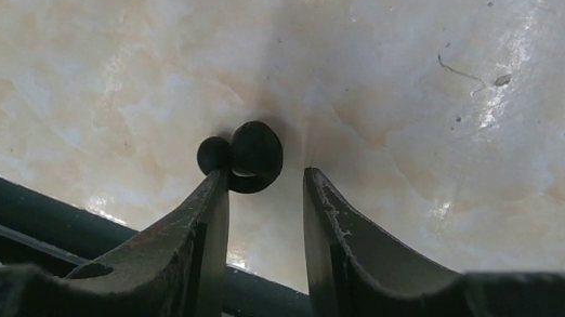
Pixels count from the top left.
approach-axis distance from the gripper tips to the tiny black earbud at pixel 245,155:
5 mm
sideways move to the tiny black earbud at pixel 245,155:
left: 7 mm
